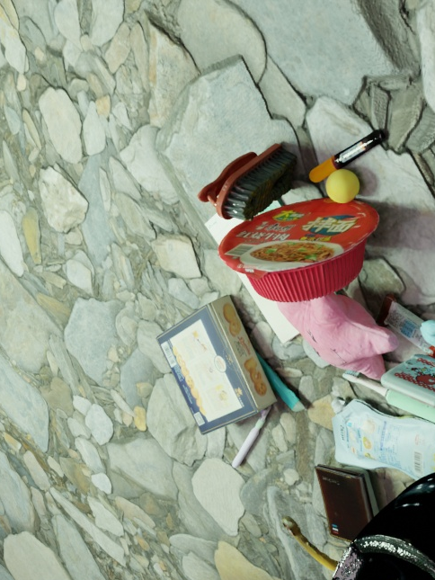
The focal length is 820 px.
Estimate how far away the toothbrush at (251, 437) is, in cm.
134.5
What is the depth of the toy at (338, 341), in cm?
105.9
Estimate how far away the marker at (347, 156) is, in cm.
98.6
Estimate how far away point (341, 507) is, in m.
1.208
